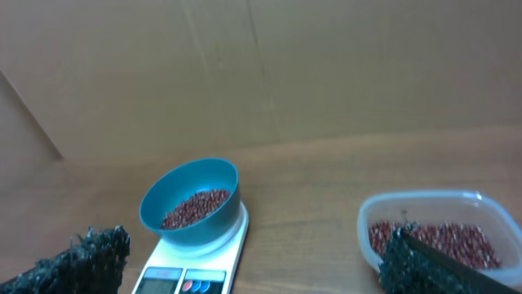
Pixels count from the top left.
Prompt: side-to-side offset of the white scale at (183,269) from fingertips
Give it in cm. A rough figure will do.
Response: About 12 cm to the left, I think.

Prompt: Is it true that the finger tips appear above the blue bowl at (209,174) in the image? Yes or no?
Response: No.

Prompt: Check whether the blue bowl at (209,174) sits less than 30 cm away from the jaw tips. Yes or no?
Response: No

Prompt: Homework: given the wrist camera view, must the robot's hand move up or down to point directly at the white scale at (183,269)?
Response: Down, toward the white scale at (183,269).

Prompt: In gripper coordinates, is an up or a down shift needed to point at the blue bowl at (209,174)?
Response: It's down in the gripper's frame.

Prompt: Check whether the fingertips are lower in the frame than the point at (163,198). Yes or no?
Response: Yes.

